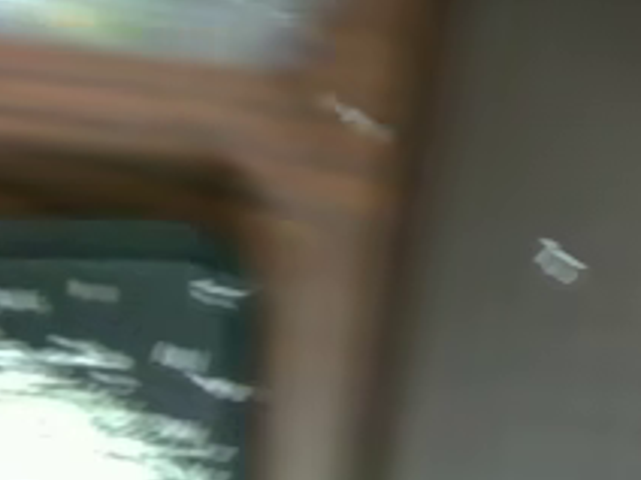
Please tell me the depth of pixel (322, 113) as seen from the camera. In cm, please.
32.8 centimetres.
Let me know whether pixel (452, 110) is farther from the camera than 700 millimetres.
No.
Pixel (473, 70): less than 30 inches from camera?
Yes.
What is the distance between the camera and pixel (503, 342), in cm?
31.9 centimetres.
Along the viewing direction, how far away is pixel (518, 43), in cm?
32.6 centimetres.
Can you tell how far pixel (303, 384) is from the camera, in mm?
323 millimetres.
